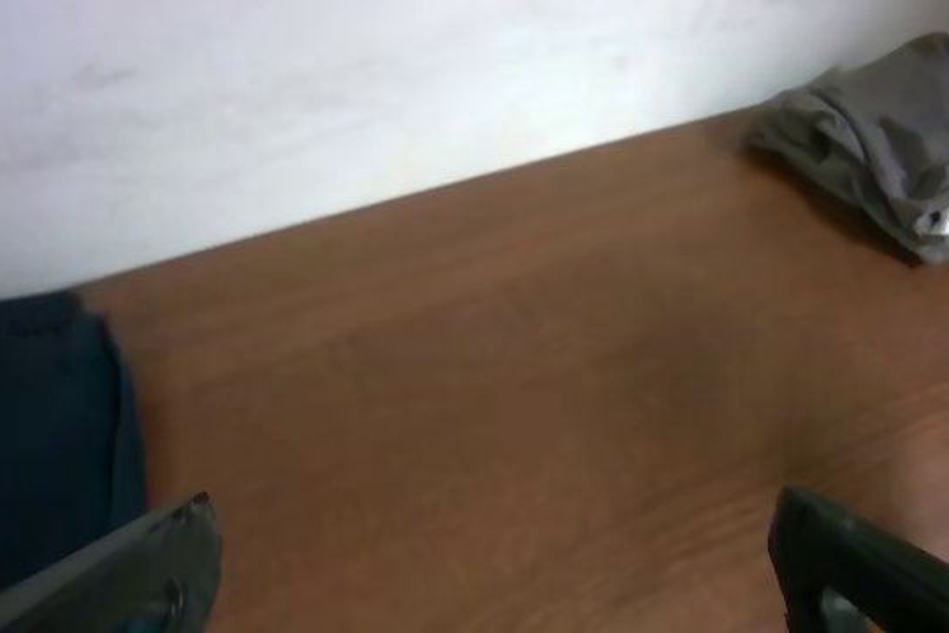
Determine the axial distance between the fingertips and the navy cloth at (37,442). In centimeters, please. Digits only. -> 21.2
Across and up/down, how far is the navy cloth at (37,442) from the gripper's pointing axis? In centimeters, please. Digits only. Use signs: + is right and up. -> [-28.9, -15.4]
